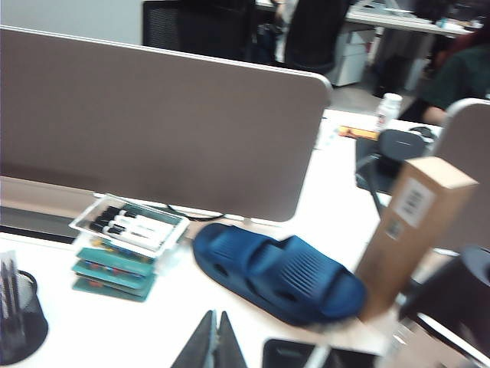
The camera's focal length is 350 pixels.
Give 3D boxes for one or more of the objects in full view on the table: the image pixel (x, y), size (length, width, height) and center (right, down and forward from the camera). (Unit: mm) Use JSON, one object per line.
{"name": "blue slipper", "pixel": [289, 279], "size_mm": [311, 95, 114], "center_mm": [42, 145, 603]}

